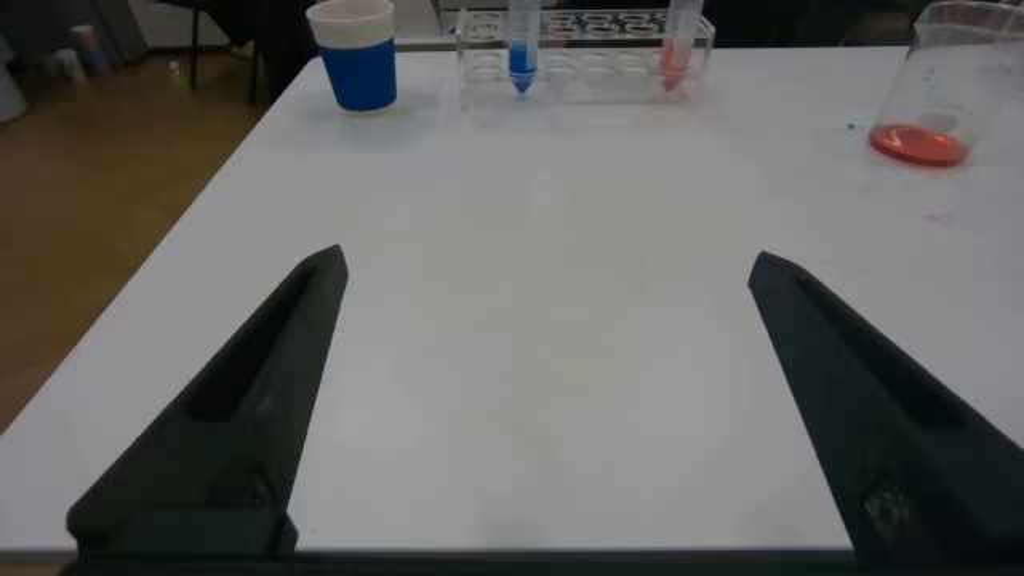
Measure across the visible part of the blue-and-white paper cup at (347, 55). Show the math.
Real size ≈ 6.4 cm
Edges: (322, 57), (394, 54)
Apparent size = √((394 - 322)² + (57 - 54)²) = 72 px
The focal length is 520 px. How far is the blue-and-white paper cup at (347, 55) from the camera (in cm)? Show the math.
Depth = focal length × real size / apparent size = 520 × 6.4 / 72 = 46.2 cm
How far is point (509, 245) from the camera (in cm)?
35.5
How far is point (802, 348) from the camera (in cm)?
10.6
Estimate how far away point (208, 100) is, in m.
2.31
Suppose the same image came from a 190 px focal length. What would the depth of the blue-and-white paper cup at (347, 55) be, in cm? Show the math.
Depth = focal length × real size / apparent size = 190 × 6.4 / 72 = 16.9 cm
